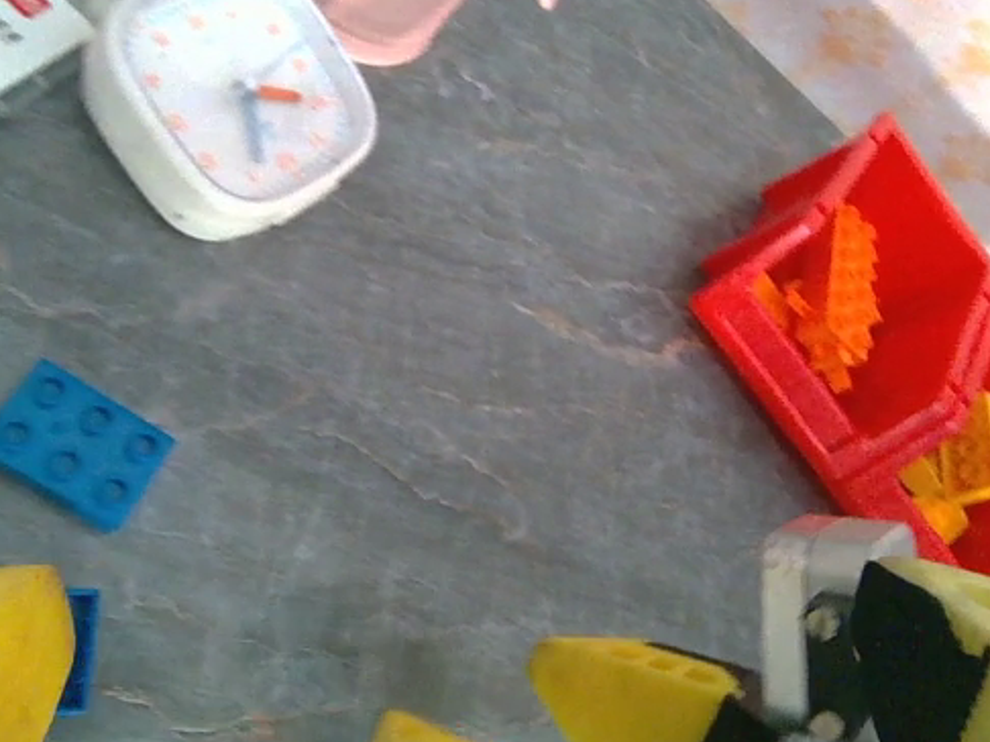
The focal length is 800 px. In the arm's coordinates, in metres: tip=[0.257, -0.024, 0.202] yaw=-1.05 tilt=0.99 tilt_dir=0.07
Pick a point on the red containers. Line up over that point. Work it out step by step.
Red containers: pixel (783, 376)
Spot straight below the gripper: (118, 633)
Offset right in the image ≈ 0.289 m
Offset up in the image ≈ 0.119 m
Image right, in the arm's axes = (cos(yaw), sin(yaw)) = (cos(-1.05), sin(-1.05)) = (0.498, -0.867)
Image up, in the arm's axes = (-sin(yaw), cos(yaw)) = (0.867, 0.498)
Move = offset right × image right + offset up × image up = 0.289 × (0.498, -0.867) + 0.119 × (0.867, 0.498) = (0.247, -0.191) m
Goal = tip + move = (0.257, -0.024) + (0.247, -0.191) = (0.504, -0.215) m
Distance to move = √(0.247² + (-0.191)²) = 0.312 m
Lined up before moving (within 0.02 m)? 0.312 ≥ 0.02, so no
